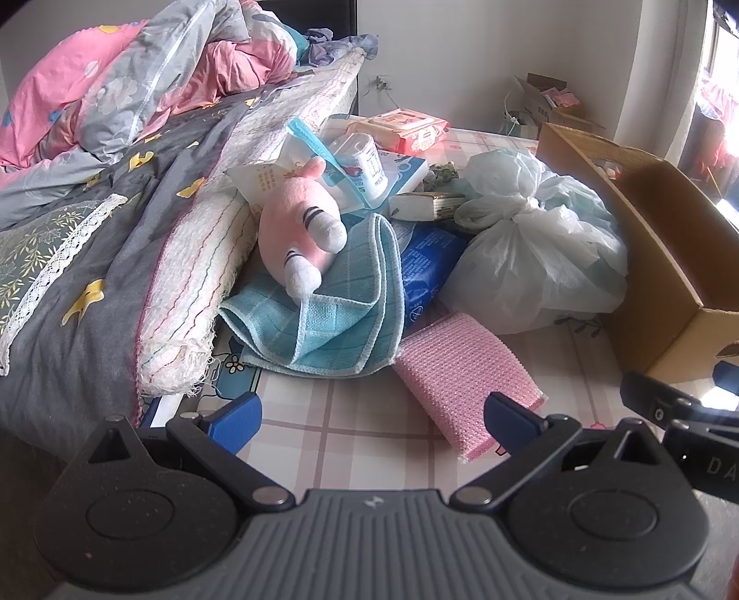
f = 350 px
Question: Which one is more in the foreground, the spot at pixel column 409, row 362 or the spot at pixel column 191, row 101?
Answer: spot at pixel column 409, row 362

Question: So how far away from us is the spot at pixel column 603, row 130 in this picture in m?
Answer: 1.34

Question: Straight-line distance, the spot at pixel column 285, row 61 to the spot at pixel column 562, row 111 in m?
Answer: 1.42

